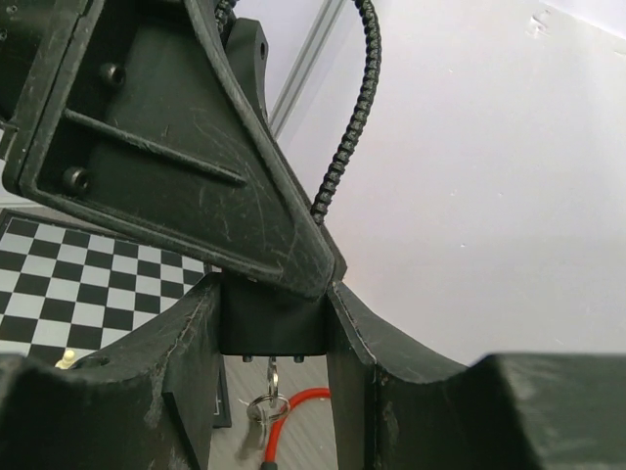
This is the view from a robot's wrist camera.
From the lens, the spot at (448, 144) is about 28.8 in away.
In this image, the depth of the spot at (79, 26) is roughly 4.1 in.
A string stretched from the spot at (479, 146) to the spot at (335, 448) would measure 20.0 in.
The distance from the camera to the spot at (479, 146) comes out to 27.6 in.
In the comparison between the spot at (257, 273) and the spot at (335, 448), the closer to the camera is the spot at (257, 273).
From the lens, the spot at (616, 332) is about 23.7 in away.
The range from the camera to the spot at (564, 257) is 25.0 in.
